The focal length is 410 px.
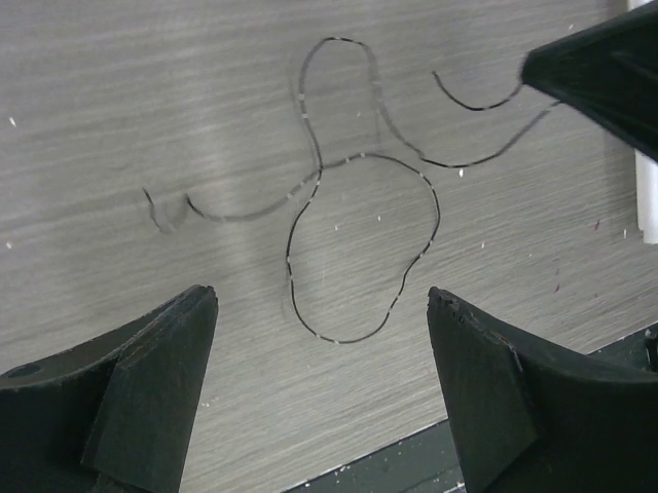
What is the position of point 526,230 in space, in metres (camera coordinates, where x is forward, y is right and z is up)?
(0.342, 0.168, 0.016)

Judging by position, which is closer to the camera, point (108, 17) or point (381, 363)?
point (108, 17)

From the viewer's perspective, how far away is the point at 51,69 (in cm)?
23.9

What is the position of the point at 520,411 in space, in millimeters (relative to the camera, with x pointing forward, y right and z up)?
(79, 38, -32)

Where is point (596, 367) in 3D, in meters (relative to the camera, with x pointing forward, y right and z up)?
(0.077, 0.052, -0.023)

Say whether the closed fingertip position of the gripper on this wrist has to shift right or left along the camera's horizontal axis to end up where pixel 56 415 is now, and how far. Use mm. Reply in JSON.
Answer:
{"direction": "left", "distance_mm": 39}

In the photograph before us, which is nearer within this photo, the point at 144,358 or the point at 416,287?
the point at 144,358

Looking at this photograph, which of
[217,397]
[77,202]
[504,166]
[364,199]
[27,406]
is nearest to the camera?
[27,406]

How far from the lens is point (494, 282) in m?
0.33

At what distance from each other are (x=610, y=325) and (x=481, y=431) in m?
0.36

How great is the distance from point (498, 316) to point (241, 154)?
9.54 inches

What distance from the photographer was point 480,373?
99 mm

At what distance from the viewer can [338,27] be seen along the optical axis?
0.29 meters

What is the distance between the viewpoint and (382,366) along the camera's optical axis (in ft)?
1.01

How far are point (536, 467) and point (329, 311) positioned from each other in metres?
0.22

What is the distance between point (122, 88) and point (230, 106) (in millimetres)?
66

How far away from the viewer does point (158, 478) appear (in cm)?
9.9

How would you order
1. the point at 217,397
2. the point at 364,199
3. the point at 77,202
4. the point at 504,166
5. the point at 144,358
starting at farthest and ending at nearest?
the point at 504,166 → the point at 364,199 → the point at 217,397 → the point at 77,202 → the point at 144,358

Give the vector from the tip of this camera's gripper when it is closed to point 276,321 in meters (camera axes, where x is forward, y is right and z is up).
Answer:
(0.132, -0.034, -0.033)

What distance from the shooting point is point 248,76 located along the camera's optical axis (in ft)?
0.89

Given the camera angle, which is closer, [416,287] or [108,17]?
[108,17]

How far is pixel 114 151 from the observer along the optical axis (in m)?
0.25

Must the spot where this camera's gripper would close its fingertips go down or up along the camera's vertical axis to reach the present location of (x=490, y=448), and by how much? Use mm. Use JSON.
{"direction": "down", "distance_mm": 28}

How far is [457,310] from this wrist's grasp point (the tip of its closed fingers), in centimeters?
5.1

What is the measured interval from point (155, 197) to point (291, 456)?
20.3 centimetres

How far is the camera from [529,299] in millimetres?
345

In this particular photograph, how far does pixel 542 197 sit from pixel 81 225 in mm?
352
